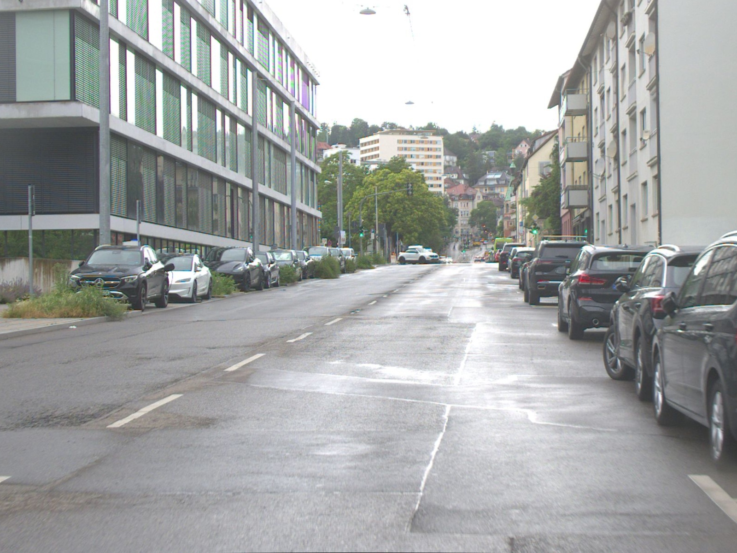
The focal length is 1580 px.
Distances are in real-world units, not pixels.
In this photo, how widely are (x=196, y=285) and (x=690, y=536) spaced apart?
123 ft

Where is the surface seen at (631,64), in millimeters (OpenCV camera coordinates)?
(11647, -9331, 69955)

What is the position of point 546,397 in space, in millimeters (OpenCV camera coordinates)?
(1826, 1227, 16153)

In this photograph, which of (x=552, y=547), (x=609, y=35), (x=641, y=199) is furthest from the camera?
(x=609, y=35)

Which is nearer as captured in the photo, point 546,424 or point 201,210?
point 546,424

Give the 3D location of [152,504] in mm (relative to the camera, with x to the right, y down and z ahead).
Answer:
(-1342, 1405, 9793)

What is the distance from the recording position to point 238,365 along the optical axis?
65.9ft

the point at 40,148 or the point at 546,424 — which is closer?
the point at 546,424

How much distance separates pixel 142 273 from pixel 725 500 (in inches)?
1204

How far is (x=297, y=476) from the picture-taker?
10.7 meters

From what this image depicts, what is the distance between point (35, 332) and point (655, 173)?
36.4 m

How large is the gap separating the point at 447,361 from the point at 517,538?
41.7 feet

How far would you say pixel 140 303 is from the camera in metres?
37.5

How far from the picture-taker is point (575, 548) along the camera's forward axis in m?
8.19

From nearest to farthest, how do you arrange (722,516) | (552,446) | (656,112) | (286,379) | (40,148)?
(722,516), (552,446), (286,379), (40,148), (656,112)

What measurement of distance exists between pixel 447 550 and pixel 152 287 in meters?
31.6

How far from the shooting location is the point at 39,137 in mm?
56025

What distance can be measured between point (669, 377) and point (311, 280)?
5556 centimetres

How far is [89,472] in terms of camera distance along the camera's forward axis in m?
11.0

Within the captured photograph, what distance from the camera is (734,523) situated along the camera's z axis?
29.0ft

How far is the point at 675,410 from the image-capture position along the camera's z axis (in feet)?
43.8

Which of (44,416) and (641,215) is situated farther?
(641,215)

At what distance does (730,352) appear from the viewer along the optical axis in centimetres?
1054
